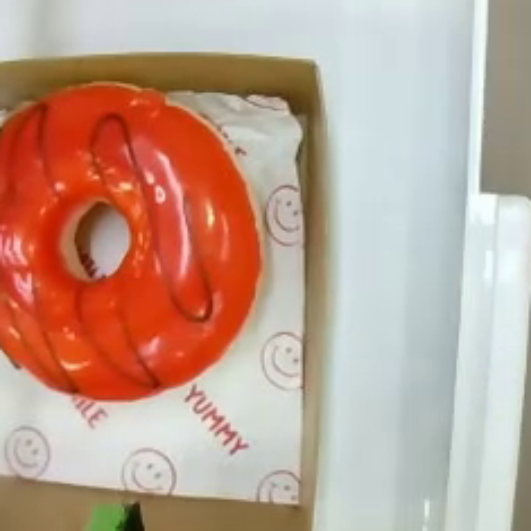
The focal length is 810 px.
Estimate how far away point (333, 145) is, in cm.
24.3
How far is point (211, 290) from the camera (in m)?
0.22
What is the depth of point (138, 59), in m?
0.22
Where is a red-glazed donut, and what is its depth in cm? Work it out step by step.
Pixel: (125, 335)
Edge pixels: (112, 84), (112, 398)
Apparent size = 398 − 84 = 314 px
Real size ≈ 8.8 cm
Depth = focal length × real size / apparent size = 810 × 8.8 / 314 = 22.7 cm
